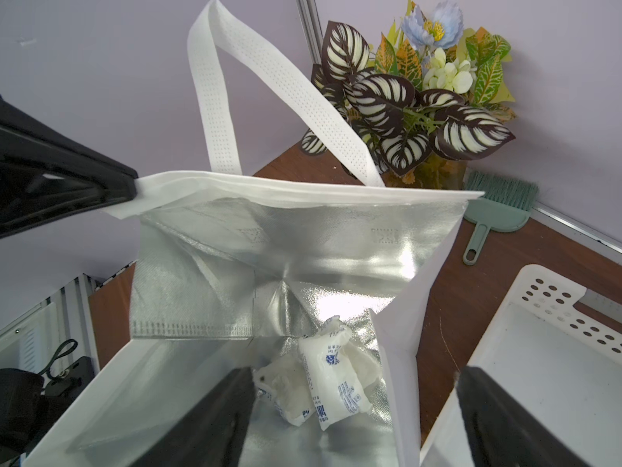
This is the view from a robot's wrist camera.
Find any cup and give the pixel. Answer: Not in frame.
Is the distance from the camera to the ice pack at (332, 384) smaller than the distance from the camera to the point at (98, 398)? Answer yes or no. Answer: No.
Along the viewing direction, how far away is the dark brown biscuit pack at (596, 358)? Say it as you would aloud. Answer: Not in frame.
In three-dimensional space, how far apart are the point at (531, 208) and the point at (309, 299)? Say it as you would aloud. Answer: Forty centimetres.
Verify: the point at (565, 382) has smaller depth from the camera than the point at (171, 195). Answer yes or no. Answer: No.
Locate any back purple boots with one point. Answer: Not in view.
